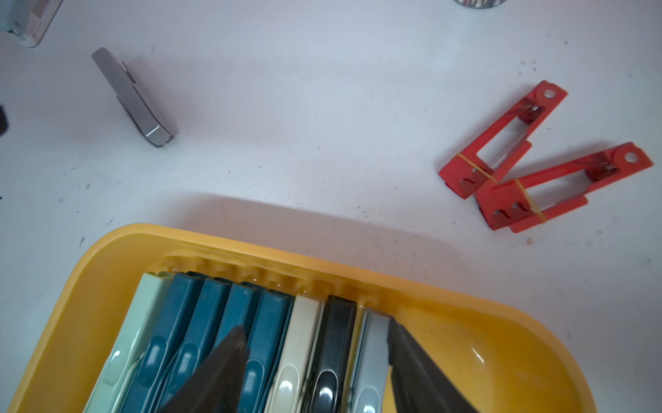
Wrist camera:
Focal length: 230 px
**Question:** How far away does the grey pliers at x=372, y=357 sit from the point where this was shot?
1. 18.5 cm
2. 6.6 cm
3. 11.0 cm
**Answer:** 1

**Question:** Checking: how far is the surface at x=384, y=206 from my camera right now?
1. 25.2 cm
2. 45.1 cm
**Answer:** 1

**Question:** How far off is the surface at x=145, y=372 from the grey pliers at x=372, y=357?
1. 34.0 cm
2. 18.5 cm
**Answer:** 2

**Question:** What depth does the camera see the surface at x=576, y=212 at?
1. 24.1 cm
2. 65.0 cm
3. 39.6 cm
4. 106.8 cm
**Answer:** 1

**Question:** Depth estimate for the surface at x=562, y=56, please.
1. 14.3 cm
2. 29.7 cm
3. 3.3 cm
4. 6.9 cm
**Answer:** 2

**Question:** Say which is nearer to the lens: the surface at x=335, y=73 or the surface at x=145, y=372.
1. the surface at x=335, y=73
2. the surface at x=145, y=372
**Answer:** 2

**Question:** Which one is deeper in the image, the surface at x=338, y=334 or the surface at x=232, y=34?
1. the surface at x=338, y=334
2. the surface at x=232, y=34
**Answer:** 2

**Question:** what is distance between the surface at x=335, y=73 and the surface at x=232, y=34
1. 9.6 cm
2. 28.7 cm
3. 16.6 cm
**Answer:** 3

